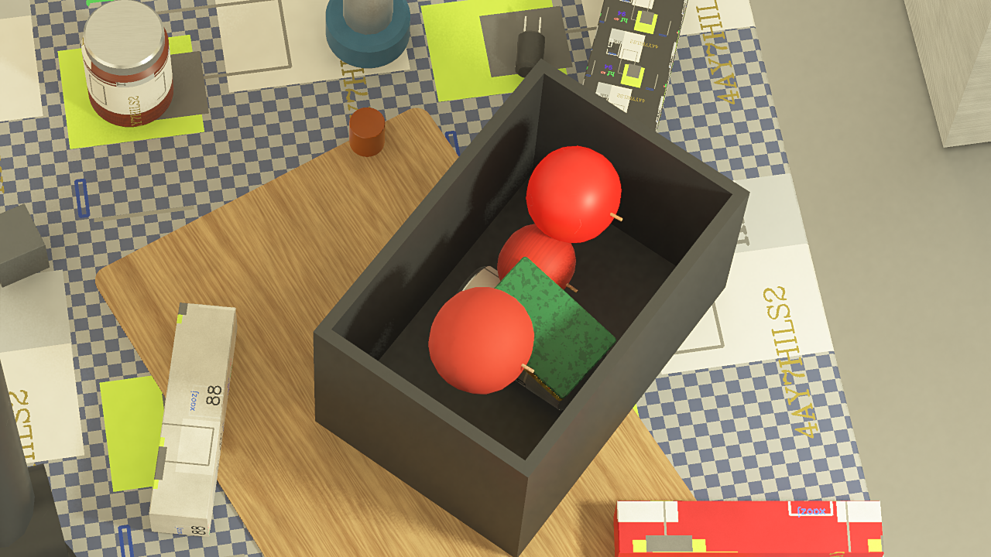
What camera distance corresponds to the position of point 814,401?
2.47 meters

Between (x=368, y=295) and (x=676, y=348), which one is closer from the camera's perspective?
(x=368, y=295)

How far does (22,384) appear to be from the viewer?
2.45 meters

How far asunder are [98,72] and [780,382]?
61.4 cm

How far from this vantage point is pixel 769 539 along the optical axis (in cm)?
237.5

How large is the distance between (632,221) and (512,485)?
320mm

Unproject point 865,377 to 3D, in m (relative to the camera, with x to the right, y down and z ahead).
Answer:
(0.411, 0.111, 3.359)

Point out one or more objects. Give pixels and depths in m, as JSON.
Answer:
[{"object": "plug", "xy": [529, 50], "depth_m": 2.578}]

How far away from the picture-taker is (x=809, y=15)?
356.4cm

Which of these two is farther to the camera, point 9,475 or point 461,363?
point 461,363

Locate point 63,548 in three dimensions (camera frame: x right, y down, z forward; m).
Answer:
(-0.315, 0.197, 2.203)

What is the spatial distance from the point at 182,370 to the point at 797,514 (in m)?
0.50

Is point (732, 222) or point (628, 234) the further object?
point (628, 234)

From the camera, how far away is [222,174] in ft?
8.33

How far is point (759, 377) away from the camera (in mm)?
2480

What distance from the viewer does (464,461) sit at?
230.1 centimetres

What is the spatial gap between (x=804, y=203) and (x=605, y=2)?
3.113 feet

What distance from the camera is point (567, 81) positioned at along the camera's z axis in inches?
94.31
